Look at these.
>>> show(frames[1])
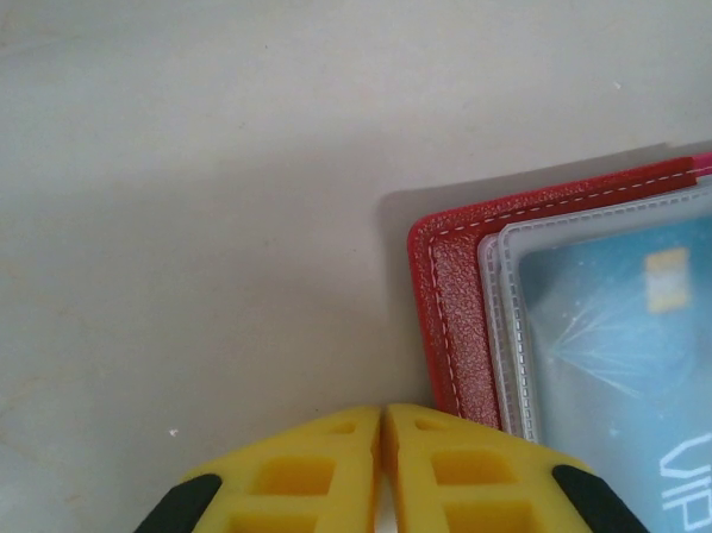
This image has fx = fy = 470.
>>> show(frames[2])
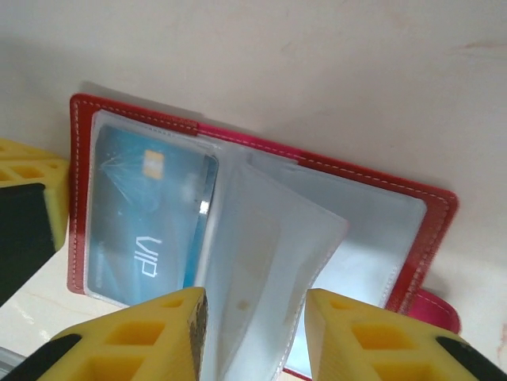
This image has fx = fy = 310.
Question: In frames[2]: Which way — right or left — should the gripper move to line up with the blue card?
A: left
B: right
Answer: A

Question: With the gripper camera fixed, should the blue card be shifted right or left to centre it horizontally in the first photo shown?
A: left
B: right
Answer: A

